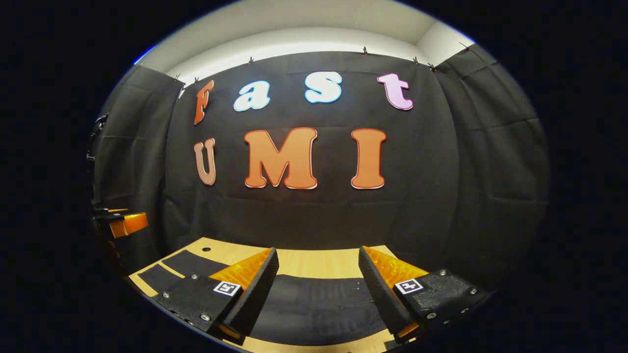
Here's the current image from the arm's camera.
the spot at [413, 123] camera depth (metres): 0.68
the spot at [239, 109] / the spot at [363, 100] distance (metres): 0.66
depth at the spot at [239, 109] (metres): 0.71
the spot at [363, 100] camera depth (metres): 0.68
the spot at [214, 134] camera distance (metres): 0.73
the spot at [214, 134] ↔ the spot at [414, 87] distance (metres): 1.25
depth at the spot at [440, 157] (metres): 0.69
